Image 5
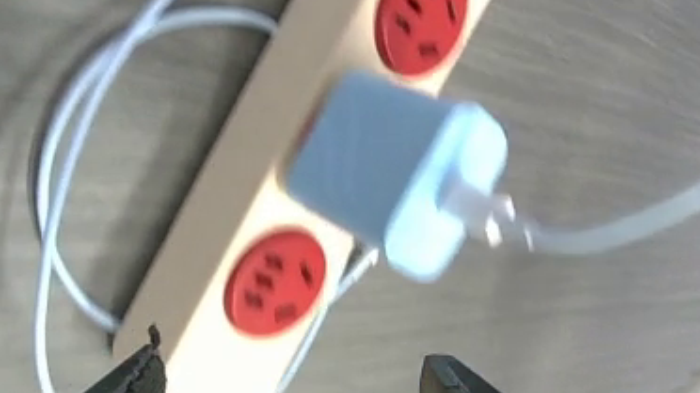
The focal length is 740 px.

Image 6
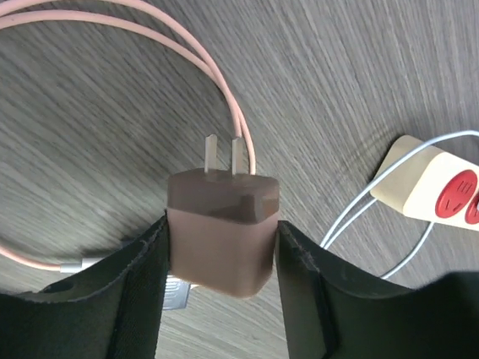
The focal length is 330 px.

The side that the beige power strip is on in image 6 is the right.
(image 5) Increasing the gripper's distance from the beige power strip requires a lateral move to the right.
